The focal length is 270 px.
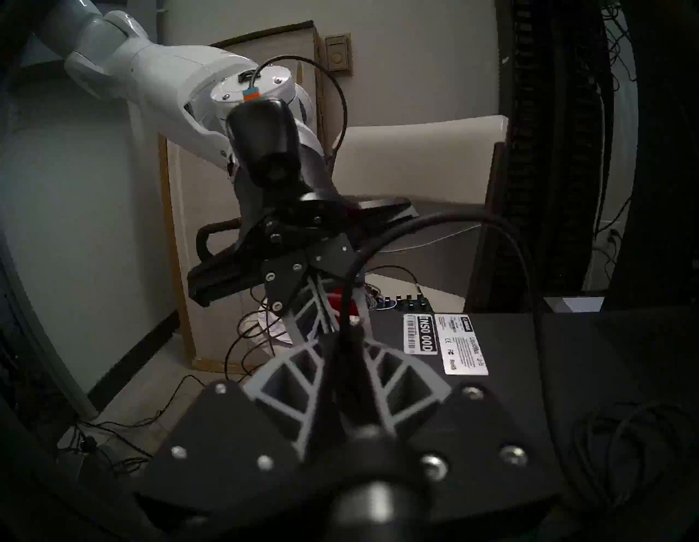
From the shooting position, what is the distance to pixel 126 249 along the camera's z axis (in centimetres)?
100.4

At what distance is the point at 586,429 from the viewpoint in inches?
4.75

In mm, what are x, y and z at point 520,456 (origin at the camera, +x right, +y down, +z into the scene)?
(37, 41, 48)

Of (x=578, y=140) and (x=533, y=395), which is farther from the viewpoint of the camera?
(x=578, y=140)

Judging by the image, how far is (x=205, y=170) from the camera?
92.2 cm

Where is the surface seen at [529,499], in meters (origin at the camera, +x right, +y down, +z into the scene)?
(0.034, 0.044, 0.037)

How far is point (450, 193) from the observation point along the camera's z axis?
0.636m

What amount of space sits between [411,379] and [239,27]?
1247 mm

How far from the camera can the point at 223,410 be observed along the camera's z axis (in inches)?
2.53

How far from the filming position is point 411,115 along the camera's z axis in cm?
87.9

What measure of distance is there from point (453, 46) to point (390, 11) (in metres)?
0.242

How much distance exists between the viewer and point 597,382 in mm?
148

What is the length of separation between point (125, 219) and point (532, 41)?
1596mm

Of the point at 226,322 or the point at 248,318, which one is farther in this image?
the point at 226,322

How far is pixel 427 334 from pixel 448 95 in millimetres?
924

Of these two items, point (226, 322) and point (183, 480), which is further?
point (226, 322)

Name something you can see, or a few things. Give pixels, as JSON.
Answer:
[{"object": "cable", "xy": [487, 216]}]

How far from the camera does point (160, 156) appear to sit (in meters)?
0.939
